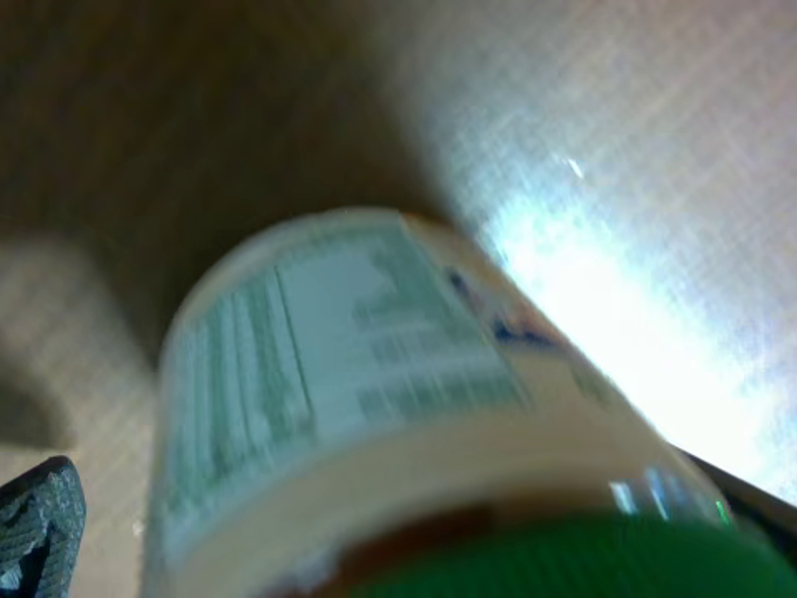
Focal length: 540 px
Prompt: Figure out whether the green cap at x=608, y=555 lies left or right of the hand.
Response: Right

Prompt: What is the distance that the fingertips are from the bottle at x=405, y=455?
Response: About 4.7 cm

